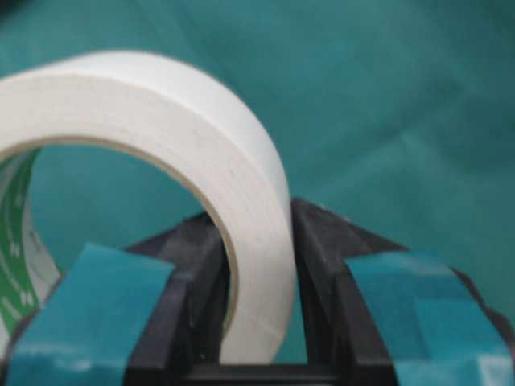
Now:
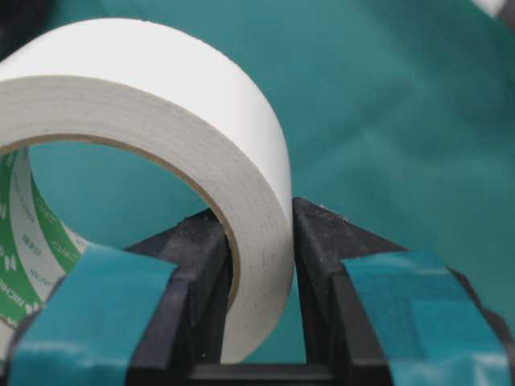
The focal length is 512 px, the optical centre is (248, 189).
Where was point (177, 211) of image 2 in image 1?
[186, 209]
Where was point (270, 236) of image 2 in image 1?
moved
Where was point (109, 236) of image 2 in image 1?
[114, 231]
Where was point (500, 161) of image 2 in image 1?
out of view
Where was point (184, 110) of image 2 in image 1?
moved
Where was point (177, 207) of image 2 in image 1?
[186, 205]
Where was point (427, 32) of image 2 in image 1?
[457, 34]
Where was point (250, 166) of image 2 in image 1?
moved
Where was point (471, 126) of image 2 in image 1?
[494, 140]
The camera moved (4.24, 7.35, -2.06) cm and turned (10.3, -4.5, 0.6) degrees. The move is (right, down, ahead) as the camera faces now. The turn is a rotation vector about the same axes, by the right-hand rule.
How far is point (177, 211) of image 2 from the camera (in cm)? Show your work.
In image 1: (186, 209)
Lens distortion: small
Without the rotation = (186, 209) rotated by (-10.3, 4.5, -0.6) degrees = (226, 303)
Shift in y = 303 - 211 = 92 px
Pixels from centre = 303 - 189 = 114 px
Depth = (focal length * move down - pixels from centre * move ahead) / shift = (512 * 7.35 - 114 * (-2.06)) / 92 = (3763.2 - (-234.84)) / 92 = 3998.04 / 92 = 43.5 cm
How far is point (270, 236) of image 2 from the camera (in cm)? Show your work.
In image 1: it moved, so can't triangulate
Estimated depth: about 12.6 cm
